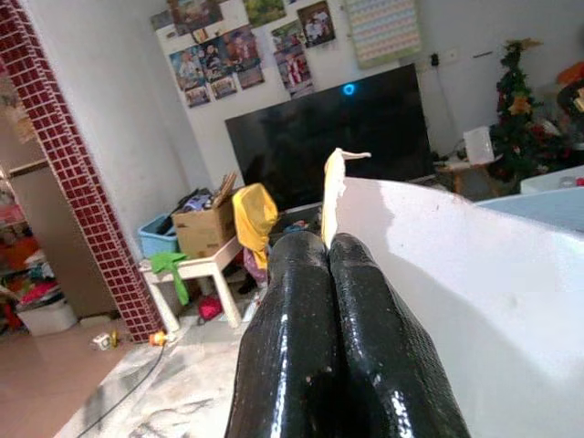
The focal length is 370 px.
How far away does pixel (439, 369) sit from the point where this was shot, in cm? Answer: Approx. 5.9 cm.
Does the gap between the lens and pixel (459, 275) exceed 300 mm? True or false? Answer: False.
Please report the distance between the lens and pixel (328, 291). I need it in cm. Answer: Approx. 6.7 cm.
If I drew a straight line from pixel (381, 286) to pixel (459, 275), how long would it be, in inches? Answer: Approx. 2.7 in.
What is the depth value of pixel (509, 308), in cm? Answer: Approx. 11.6 cm.
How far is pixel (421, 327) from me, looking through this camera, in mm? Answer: Approx. 64 mm.
